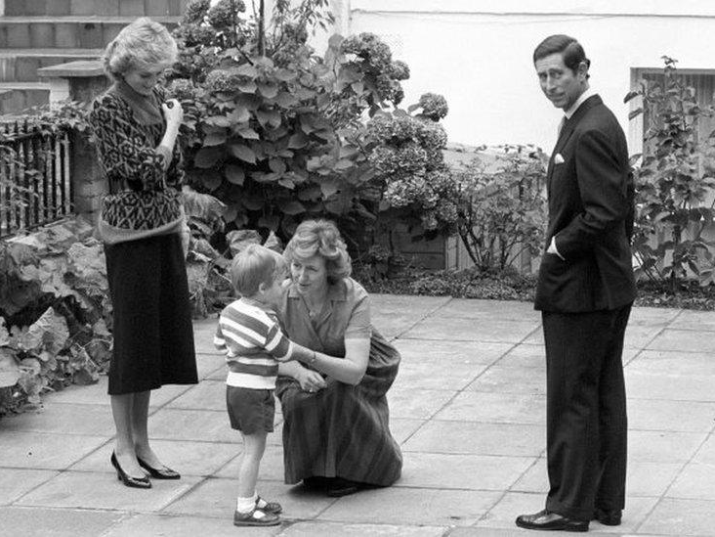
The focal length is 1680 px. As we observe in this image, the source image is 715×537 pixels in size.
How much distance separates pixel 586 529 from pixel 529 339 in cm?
368

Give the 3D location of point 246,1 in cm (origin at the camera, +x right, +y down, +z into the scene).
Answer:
(-85, -203, 1281)

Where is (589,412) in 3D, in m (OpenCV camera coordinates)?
(0.87, 0.54, 6.33)

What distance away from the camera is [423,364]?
30.8 ft

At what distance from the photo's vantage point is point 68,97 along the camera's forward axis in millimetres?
10632

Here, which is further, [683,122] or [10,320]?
[683,122]

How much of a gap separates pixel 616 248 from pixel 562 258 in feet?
0.68

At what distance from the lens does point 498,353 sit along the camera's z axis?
966 cm

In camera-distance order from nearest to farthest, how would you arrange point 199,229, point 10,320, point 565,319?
point 565,319
point 10,320
point 199,229

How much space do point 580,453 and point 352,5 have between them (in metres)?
7.54

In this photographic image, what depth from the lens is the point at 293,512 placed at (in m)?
6.70

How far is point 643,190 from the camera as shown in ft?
37.1

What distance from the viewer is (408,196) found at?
11.2 m

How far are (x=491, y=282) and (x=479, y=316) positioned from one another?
907mm

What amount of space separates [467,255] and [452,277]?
2.14 ft

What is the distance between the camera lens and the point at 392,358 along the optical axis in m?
7.08

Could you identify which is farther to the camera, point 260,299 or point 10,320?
point 10,320

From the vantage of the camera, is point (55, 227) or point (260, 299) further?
point (55, 227)

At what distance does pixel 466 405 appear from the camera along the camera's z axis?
27.7ft

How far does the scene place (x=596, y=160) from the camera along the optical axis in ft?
20.1

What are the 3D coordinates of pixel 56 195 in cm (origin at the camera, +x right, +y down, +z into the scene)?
(-183, -45, 1022)

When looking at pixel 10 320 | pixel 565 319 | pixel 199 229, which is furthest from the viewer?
pixel 199 229

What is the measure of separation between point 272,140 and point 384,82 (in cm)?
99
